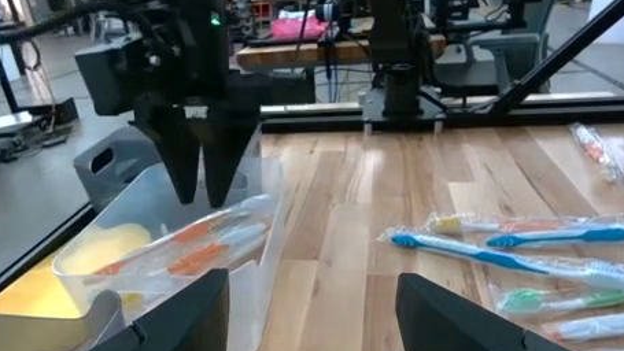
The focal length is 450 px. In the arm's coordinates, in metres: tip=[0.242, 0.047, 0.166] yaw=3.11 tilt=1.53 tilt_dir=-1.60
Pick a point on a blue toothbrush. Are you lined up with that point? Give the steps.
Blue toothbrush: pixel (604, 274)
Going straight down, the gripper lands: below the image
Gap right in the image ≈ 0.220 m
Gap up in the image ≈ 0.193 m
Image right, in the arm's axes = (cos(yaw), sin(yaw)) = (cos(3.11), sin(3.11)) = (-1.000, 0.032)
Image up, in the arm's axes = (-sin(yaw), cos(yaw)) = (-0.032, -1.000)
Move = gap right × image right + gap up × image up = 0.220 × (-1.000, 0.032) + 0.193 × (-0.032, -1.000) = (-0.226, -0.186) m
Target = tip + move = (0.242, 0.047) + (-0.226, -0.186) = (0.016, -0.139) m
Distance to move = √((-0.226)² + (-0.186)²) = 0.293 m
Lined up (within 0.02 m)? 0.293 ≥ 0.02, so no
